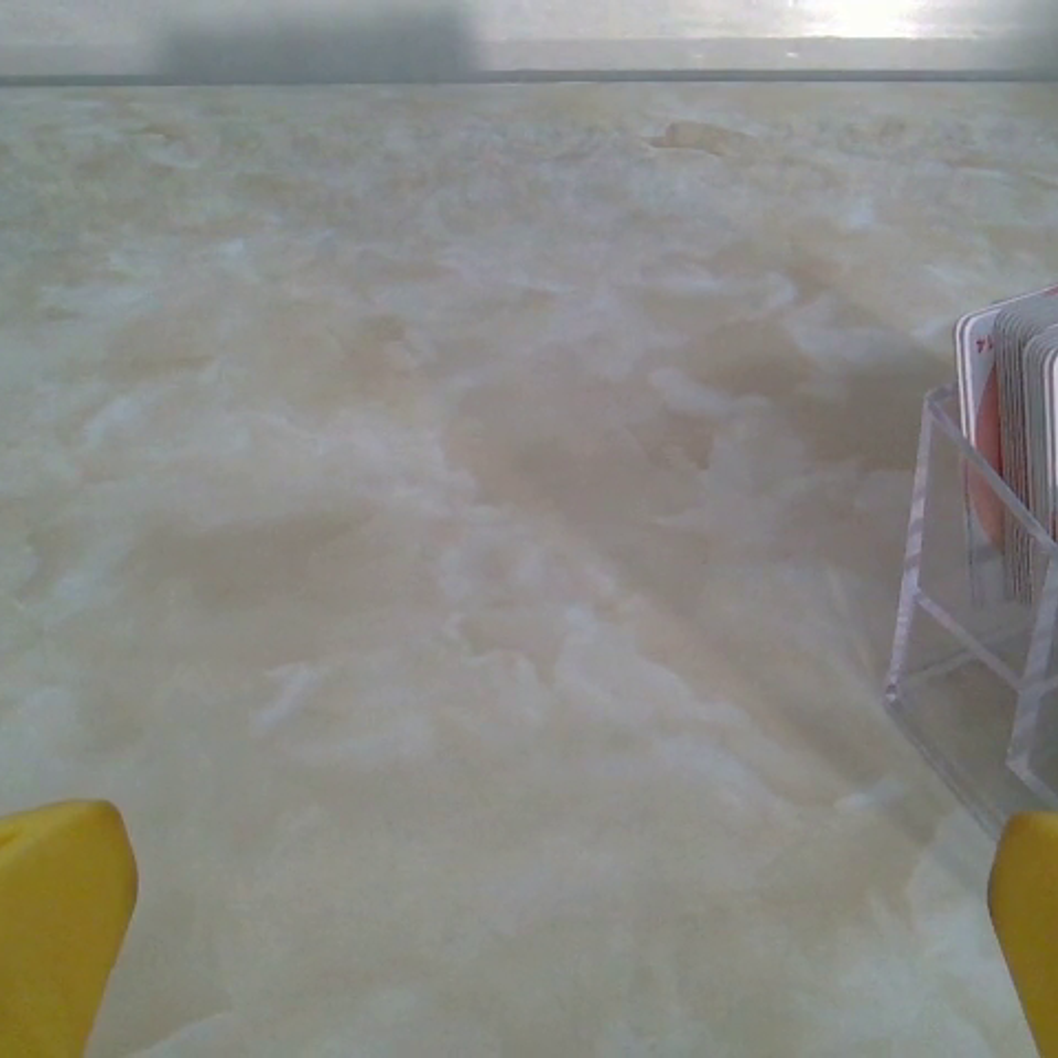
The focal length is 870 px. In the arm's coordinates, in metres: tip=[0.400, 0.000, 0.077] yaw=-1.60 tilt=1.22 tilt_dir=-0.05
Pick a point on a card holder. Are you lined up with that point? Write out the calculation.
Card holder: at (1032, 710)
Going straight down, the gripper lands at: (538, 1018)
Gap right in the image ~ 0.084 m
Gap up in the image ~ 0.041 m
Image right, in the arm's axes = (cos(yaw), sin(yaw)) = (cos(-1.60), sin(-1.60)) = (-0.029, -1.000)
Image up, in the arm's axes = (-sin(yaw), cos(yaw)) = (1.000, -0.029)
Move = gap right * image right + gap up * image up = 0.084 * (-0.029, -1.000) + 0.041 * (1.000, -0.029) = (0.039, -0.085) m
Goal = tip + move = (0.400, 0.000) + (0.039, -0.085) = (0.439, -0.085) m
Length of the move = sqrt(0.039**2 + (-0.085)**2) = 0.094 m
Lined up (within 0.02 m)? 0.094 >= 0.02, so no
